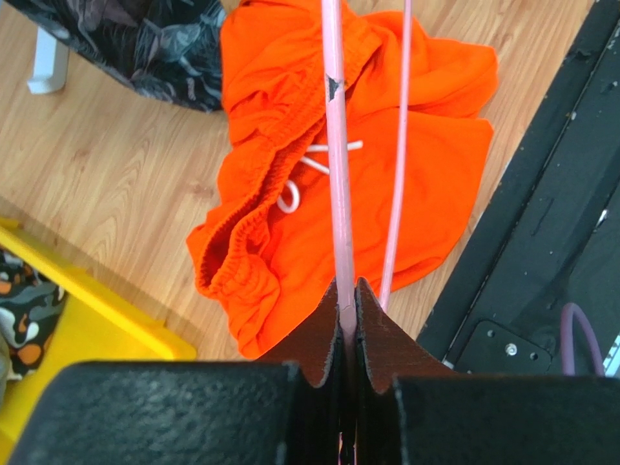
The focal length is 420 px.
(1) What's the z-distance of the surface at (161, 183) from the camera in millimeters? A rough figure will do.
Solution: 509mm
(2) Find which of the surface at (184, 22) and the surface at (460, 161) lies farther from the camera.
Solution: The surface at (184, 22)
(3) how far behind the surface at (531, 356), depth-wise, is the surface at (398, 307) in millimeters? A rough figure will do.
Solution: 54mm
